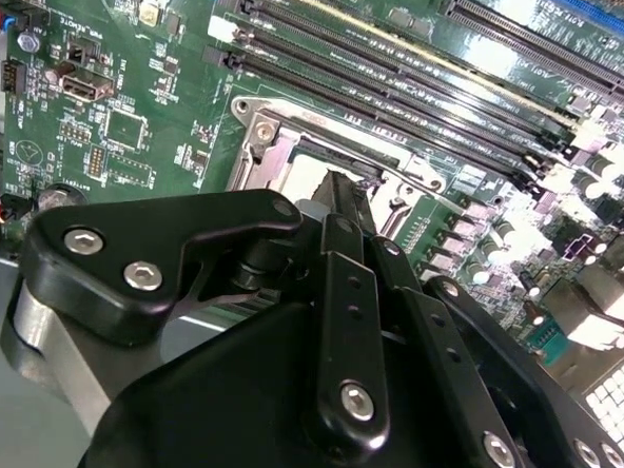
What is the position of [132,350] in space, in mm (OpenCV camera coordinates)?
(-31, 20, 71)

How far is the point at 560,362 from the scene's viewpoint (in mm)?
234

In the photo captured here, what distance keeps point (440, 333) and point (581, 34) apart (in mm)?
145

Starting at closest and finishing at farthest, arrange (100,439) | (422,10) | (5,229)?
1. (100,439)
2. (422,10)
3. (5,229)

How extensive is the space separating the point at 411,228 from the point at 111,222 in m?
0.155

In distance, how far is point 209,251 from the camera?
3.66 inches

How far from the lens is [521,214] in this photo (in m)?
0.202

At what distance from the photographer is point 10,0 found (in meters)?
0.152

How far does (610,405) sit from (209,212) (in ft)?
0.718

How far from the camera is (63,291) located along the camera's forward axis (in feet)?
0.221

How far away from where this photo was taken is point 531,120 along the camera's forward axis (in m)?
0.176

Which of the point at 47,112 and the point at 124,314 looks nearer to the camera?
the point at 124,314

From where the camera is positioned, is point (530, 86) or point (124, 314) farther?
point (530, 86)

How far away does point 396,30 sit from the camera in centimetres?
15.9

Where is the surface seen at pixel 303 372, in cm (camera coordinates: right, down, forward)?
(-0.2, 2.4, 7.2)

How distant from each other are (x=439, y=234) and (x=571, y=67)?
89mm

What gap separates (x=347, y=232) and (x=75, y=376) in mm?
73

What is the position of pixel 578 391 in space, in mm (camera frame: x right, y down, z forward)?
(139, 83, 220)

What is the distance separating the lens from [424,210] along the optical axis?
0.660 ft

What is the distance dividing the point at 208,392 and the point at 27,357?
4.2cm

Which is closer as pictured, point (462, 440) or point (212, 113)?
point (462, 440)

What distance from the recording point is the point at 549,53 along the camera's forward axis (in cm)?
15.5

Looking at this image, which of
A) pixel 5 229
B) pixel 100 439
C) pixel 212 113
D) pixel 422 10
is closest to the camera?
pixel 100 439
